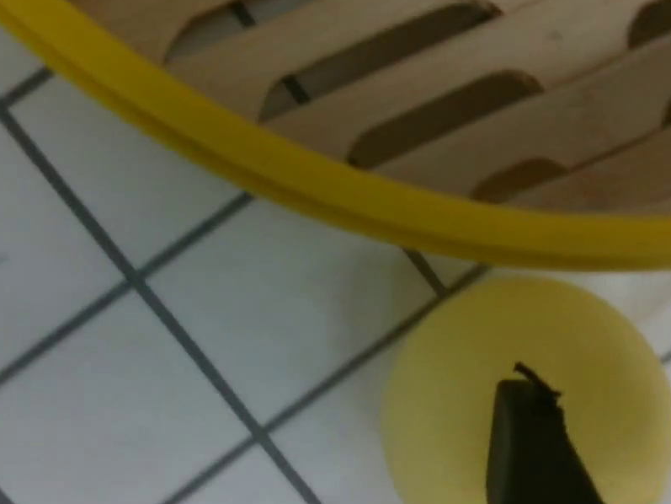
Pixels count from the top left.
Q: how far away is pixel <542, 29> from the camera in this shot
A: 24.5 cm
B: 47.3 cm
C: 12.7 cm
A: C
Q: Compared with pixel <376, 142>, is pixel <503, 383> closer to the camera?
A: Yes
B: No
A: A
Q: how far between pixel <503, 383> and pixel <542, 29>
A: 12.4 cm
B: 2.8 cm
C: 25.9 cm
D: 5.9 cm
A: D
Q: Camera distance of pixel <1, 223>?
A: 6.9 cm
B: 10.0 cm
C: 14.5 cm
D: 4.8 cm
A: C
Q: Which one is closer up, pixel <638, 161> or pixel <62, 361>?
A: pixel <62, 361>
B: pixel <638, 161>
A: B
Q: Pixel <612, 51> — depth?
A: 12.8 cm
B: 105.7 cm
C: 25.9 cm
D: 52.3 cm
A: A
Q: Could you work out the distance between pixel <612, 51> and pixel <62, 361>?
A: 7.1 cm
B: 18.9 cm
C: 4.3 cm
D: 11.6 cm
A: D
